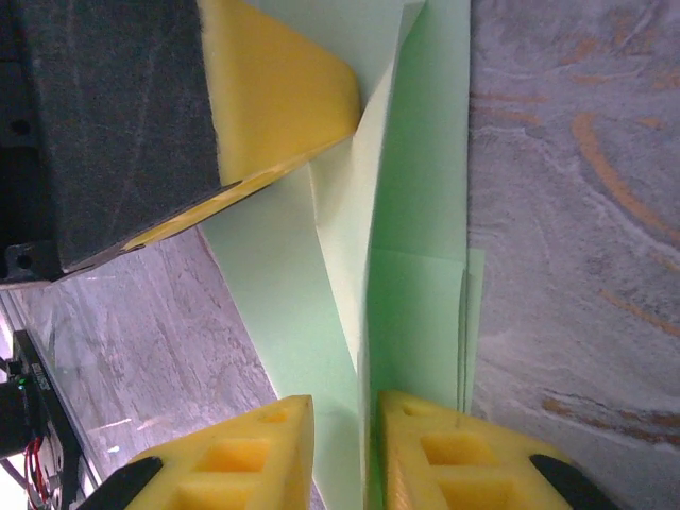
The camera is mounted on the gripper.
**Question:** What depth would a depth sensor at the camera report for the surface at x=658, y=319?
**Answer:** I'd say 2.5 inches.

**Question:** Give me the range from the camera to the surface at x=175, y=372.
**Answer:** The camera is 7.1 inches from the surface at x=175, y=372.

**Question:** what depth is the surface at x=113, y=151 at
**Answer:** 2.9 inches.

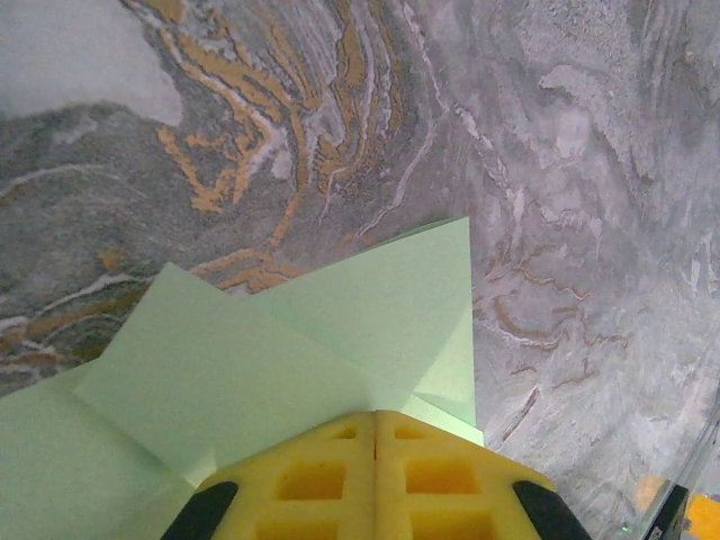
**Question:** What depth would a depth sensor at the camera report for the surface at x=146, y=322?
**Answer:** I'd say 2.3 inches.

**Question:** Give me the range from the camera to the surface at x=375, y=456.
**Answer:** The camera is 2.8 inches from the surface at x=375, y=456.

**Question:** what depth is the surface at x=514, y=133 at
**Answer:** 4.5 inches.

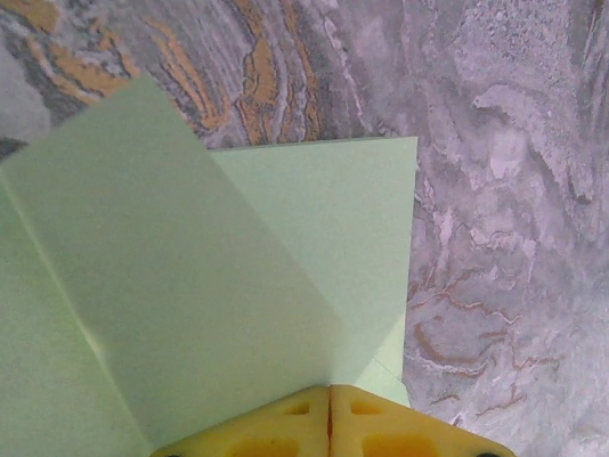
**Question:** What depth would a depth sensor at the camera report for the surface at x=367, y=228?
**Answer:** I'd say 3.6 inches.

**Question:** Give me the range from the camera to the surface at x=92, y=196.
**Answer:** The camera is 2.2 inches from the surface at x=92, y=196.

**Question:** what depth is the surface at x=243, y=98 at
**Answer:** 2.8 inches.

